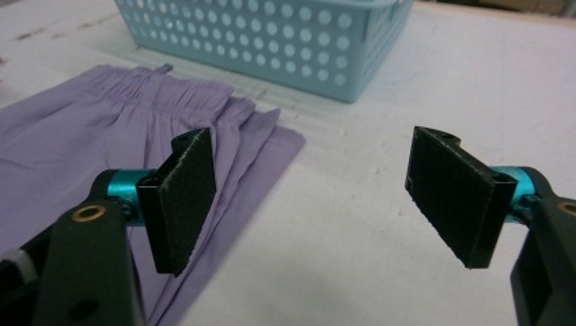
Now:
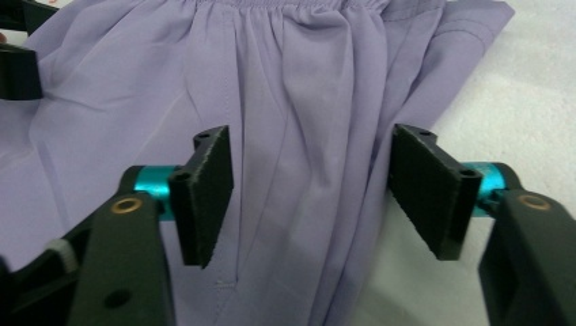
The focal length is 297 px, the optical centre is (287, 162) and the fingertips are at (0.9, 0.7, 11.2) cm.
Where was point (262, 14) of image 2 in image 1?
[167, 117]
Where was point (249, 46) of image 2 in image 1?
[154, 137]
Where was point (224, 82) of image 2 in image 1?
[134, 157]
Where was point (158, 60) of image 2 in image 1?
[87, 138]
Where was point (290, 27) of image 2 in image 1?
[182, 128]
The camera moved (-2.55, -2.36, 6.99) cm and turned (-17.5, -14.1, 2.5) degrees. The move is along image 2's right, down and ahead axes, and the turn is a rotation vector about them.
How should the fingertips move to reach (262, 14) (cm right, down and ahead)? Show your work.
Same point in image 1: (167, 117)
Lens distortion: small, but there's too little parallax to triangulate reliably
Depth by eye ≈ 13.3 cm
Right of the camera = (x − centre x) × depth / focal length = (262 − 287) × 13.3 / 297 = -1.1 cm
Down from the camera = (y − centre y) × depth / focal length = (14 − 162) × 13.3 / 297 = -6.6 cm
From the fingertips = (right, down, depth) − fingertips = (-1.1, -6.6, 13.3) − (0.9, 0.7, 11.2) = (-2.0, -7.3, 2.1) cm
Between the fingers? no
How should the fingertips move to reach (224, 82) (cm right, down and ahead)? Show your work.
Same point in image 1: (134, 157)
Lens distortion: small, but there's too little parallax to triangulate reliably
Depth by eye ≈ 11.7 cm
Right of the camera = (x − centre x) × depth / focal length = (224 − 287) × 11.7 / 297 = -2.5 cm
Down from the camera = (y − centre y) × depth / focal length = (82 − 162) × 11.7 / 297 = -3.2 cm
From the fingertips = (right, down, depth) − fingertips = (-2.5, -3.2, 11.7) − (0.9, 0.7, 11.2) = (-3.4, -3.9, 0.5) cm
Between the fingers? no
